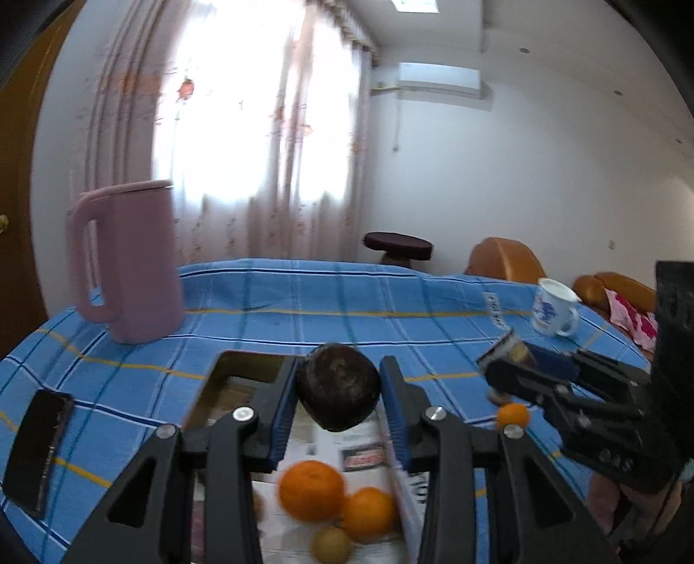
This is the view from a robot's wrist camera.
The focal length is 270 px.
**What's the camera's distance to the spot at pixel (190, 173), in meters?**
~0.864 meters

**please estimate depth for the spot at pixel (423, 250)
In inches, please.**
~80.4 inches

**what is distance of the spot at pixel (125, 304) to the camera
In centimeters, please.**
~26.3 centimeters

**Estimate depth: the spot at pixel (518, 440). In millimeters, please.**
~58 millimeters

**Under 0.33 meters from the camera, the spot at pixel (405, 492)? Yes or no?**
Yes

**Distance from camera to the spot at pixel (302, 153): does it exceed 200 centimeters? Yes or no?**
No

